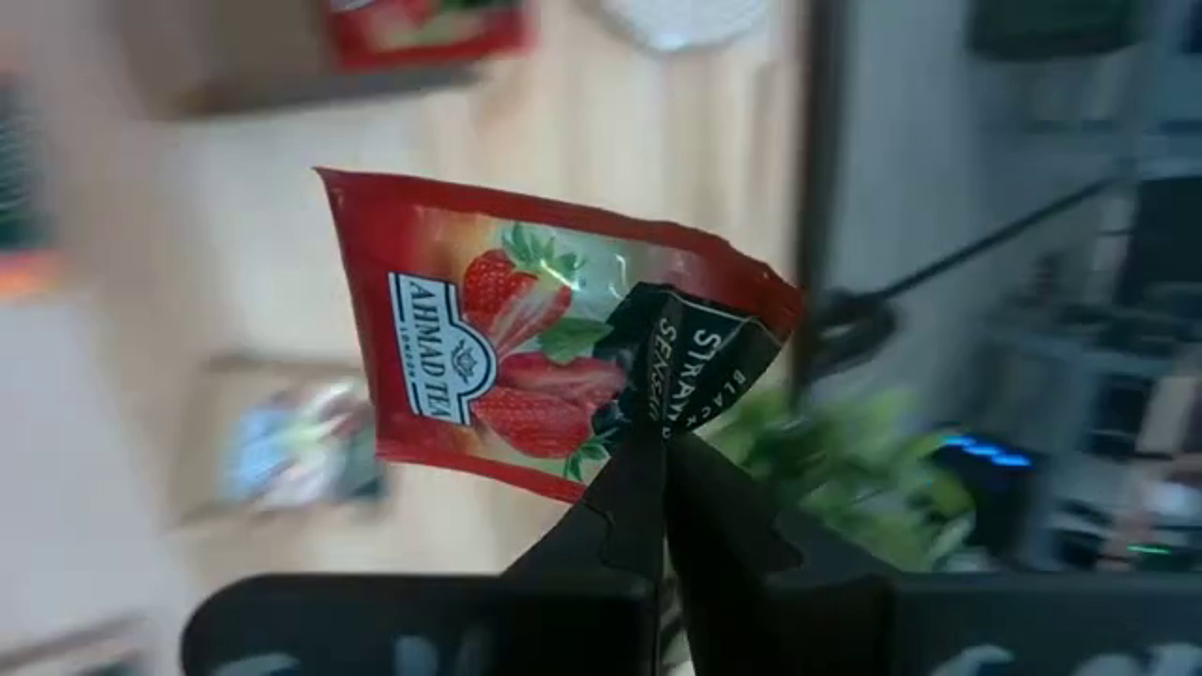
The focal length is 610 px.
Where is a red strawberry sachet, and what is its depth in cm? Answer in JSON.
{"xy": [570, 325], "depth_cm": 10.0}
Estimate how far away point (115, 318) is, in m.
0.18
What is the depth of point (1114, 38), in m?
2.11
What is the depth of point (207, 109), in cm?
18.3
